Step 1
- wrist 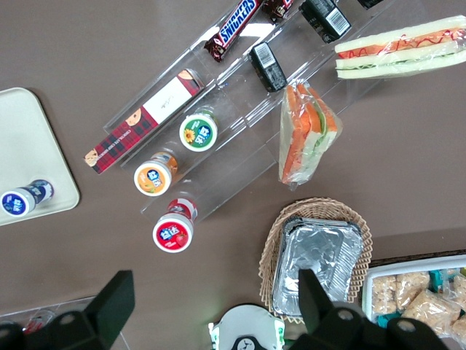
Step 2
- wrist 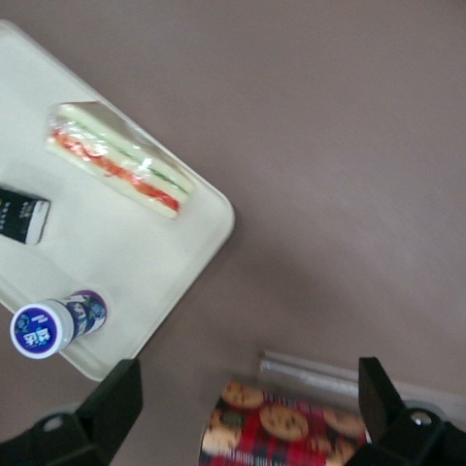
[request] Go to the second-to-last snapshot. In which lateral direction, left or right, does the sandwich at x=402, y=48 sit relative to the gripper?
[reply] right
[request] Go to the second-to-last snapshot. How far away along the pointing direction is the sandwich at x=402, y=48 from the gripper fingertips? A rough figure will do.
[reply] Estimated 21cm.
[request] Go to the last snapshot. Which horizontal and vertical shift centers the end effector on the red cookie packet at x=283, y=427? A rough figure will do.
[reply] Roughly 1cm to the right and 15cm down.
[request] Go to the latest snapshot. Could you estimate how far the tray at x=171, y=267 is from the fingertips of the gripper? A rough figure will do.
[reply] Around 30cm, I'd say.
